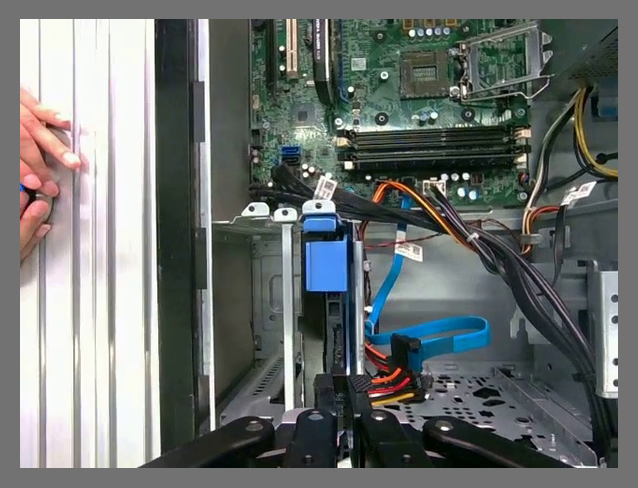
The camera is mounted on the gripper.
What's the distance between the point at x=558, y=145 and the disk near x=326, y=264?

Roughly 10.3 inches.

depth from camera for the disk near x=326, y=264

Roughly 7.7 inches.

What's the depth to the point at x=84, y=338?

Roughly 15.1 inches.

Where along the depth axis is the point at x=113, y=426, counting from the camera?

Roughly 14.9 inches.

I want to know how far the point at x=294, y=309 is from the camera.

Roughly 8.1 inches.

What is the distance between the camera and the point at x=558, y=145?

Roughly 12.6 inches.

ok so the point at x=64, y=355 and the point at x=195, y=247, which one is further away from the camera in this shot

The point at x=64, y=355.

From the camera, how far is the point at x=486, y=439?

Roughly 3.7 inches.

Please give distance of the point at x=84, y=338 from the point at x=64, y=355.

Roughly 1.2 inches.

